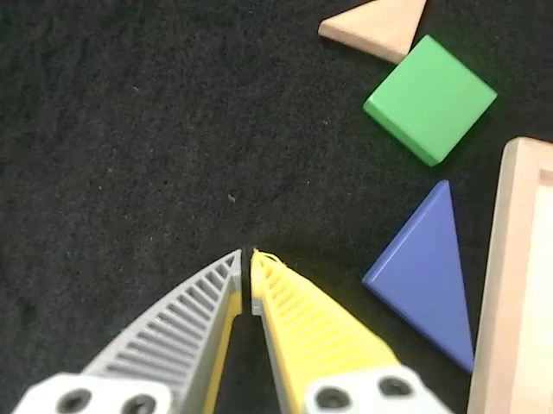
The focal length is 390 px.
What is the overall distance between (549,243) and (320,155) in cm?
8.8

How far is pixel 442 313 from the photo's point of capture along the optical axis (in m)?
0.133

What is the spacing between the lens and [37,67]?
145 millimetres

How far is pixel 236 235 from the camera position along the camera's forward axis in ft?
0.457

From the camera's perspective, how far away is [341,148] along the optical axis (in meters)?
0.145

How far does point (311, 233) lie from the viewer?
5.53 inches

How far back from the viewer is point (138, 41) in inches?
5.81

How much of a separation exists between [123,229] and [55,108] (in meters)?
0.051

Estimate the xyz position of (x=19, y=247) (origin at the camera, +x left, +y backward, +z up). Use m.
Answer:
(0.086, -0.136, -0.016)

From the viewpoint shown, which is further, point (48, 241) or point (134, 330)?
point (48, 241)

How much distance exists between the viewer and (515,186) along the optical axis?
13.8cm

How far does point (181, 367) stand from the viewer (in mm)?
82

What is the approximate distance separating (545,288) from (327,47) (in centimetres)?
11.8

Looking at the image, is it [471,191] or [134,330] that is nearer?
[134,330]

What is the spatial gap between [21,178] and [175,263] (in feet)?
0.206

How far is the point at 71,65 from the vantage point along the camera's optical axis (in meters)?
0.145

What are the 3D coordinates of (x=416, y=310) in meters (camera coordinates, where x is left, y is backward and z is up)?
(-0.050, -0.132, -0.037)

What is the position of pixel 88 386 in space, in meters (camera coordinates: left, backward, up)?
(0.033, -0.073, -0.034)

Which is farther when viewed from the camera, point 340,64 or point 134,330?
point 340,64

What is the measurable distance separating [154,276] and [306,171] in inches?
2.58
